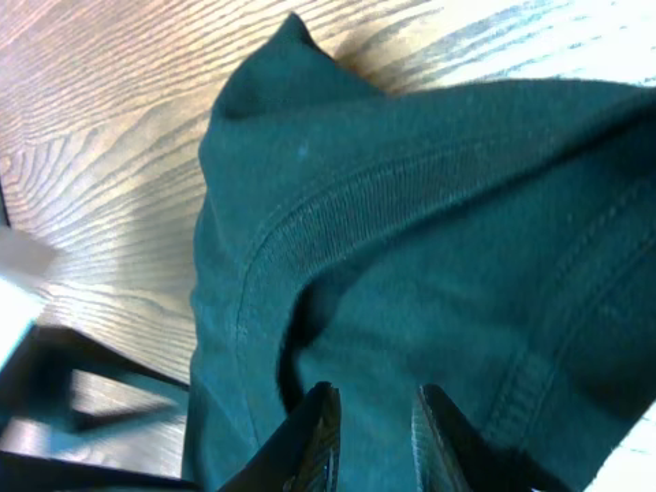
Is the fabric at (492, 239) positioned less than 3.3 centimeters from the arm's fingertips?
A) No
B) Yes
A) No
